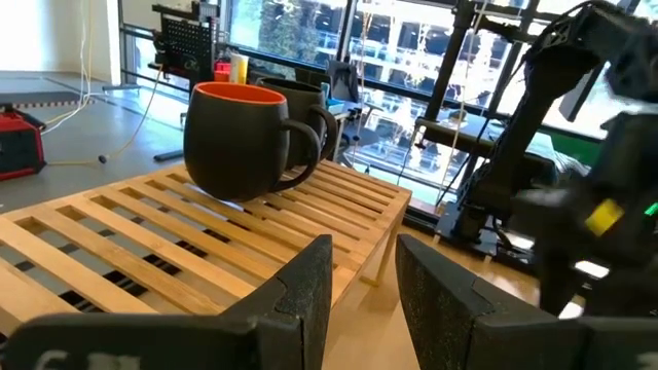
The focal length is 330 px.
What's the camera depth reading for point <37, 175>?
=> 2.19 meters.
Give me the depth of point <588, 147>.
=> 2.93 meters.
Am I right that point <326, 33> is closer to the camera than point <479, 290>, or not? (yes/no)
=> No.
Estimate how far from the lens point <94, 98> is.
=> 3.83 meters.
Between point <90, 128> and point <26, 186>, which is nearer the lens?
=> Point <26, 186>.
